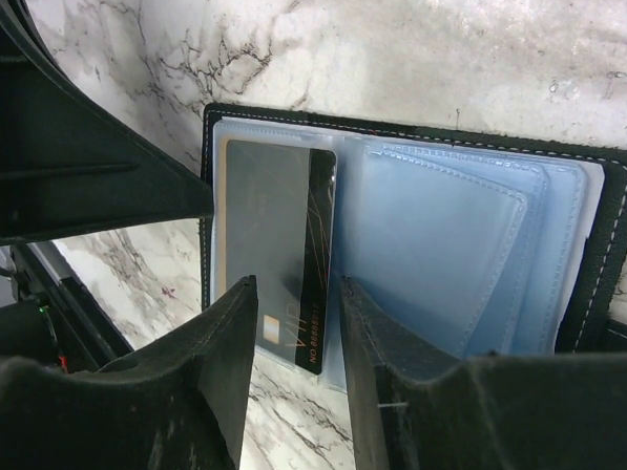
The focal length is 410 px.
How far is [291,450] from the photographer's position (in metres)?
0.201

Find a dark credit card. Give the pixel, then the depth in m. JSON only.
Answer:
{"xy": [279, 241], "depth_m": 0.157}

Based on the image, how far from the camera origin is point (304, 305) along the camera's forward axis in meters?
0.157

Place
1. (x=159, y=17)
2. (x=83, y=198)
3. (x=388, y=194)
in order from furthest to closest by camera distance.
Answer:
(x=159, y=17) > (x=83, y=198) > (x=388, y=194)

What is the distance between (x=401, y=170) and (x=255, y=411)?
0.500ft

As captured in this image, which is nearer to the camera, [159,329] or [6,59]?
[6,59]

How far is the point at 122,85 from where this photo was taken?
229 mm

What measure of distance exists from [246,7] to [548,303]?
5.88 inches

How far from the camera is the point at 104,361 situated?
0.326m

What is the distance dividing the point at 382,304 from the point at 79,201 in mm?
120

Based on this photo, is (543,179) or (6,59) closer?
(543,179)

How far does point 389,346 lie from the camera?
83mm

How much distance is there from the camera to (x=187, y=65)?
0.190 meters

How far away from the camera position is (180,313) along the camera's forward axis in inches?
9.47

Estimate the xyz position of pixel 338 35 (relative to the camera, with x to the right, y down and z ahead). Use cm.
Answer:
(0.8, -6.7, 13.7)

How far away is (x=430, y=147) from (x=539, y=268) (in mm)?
45

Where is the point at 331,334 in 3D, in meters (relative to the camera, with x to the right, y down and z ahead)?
(0.007, 0.039, 0.162)

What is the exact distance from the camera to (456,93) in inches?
4.64
